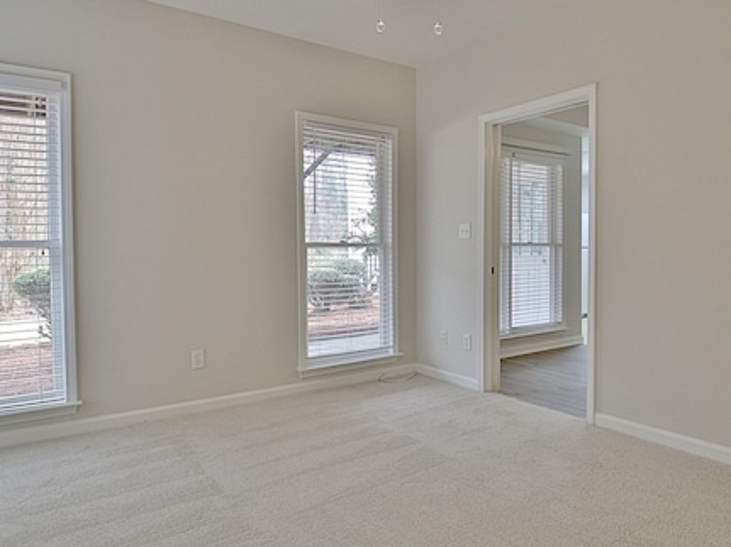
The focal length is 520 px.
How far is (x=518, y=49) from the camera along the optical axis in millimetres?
3654

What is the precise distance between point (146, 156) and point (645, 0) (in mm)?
3218

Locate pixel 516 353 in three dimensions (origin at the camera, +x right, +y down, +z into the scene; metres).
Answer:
(1.65, 0.86, 5.54)

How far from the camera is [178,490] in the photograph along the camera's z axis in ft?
8.55

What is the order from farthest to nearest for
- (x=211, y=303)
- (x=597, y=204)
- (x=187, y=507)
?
(x=211, y=303) > (x=597, y=204) > (x=187, y=507)

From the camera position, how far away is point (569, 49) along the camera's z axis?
10.8ft

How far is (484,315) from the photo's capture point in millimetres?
4080

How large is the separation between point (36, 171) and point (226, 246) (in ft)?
3.86

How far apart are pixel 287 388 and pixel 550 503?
230 centimetres

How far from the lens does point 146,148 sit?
11.6ft

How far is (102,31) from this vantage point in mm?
3375

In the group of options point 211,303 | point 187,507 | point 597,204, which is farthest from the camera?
point 211,303

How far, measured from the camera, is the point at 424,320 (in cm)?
466

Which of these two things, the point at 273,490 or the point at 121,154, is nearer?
the point at 273,490

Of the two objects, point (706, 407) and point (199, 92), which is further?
point (199, 92)

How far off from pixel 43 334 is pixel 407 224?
2766 mm

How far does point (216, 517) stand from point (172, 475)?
0.56 m

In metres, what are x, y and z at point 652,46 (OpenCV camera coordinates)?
(1.66, -1.32, 2.84)

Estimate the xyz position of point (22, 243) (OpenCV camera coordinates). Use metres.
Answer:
(-1.97, -0.18, 3.23)

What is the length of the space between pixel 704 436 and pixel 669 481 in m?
0.48

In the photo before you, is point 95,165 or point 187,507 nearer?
point 187,507

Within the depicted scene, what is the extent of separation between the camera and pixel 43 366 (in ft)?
10.9

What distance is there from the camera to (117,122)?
135 inches
